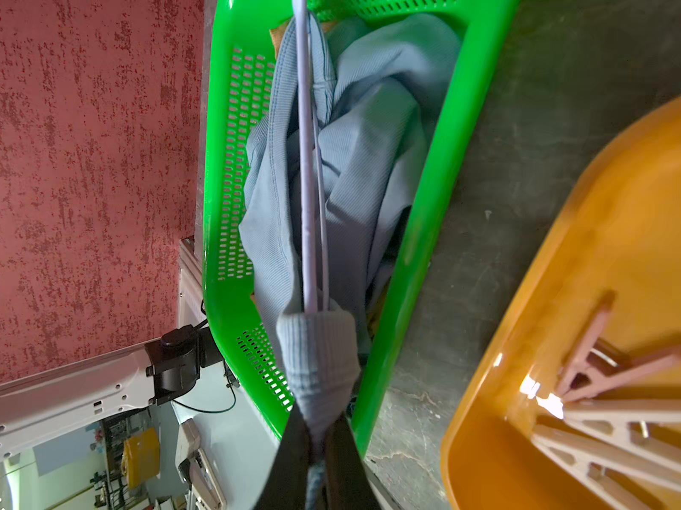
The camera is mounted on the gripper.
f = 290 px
What's the camera depth reading for the spot at (216, 278)?
A: 237 mm
B: 347 mm
Answer: B
Need to know if the spot at (86, 366) is further from the camera than the spot at (559, 449).
A: No
B: Yes
Answer: B
is the spot at (85, 329) further away than 1400 mm from cam
A: Yes
B: No
Answer: B
Compute the depth of the spot at (341, 157) in camera coordinates.
A: 417 mm
B: 1877 mm
C: 885 mm
D: 197 mm
Answer: D
The spot at (390, 367) is how far from the camera?
A: 178 mm
B: 362 mm
C: 254 mm
D: 124 mm
Answer: A
Give me the depth of the spot at (575, 97).
A: 180 mm
B: 118 mm
Answer: A
How much distance lies between the spot at (216, 278) and the spot at (575, 97), point to point?
A: 553 mm
B: 356 mm
C: 856 mm
D: 230 mm
Answer: B
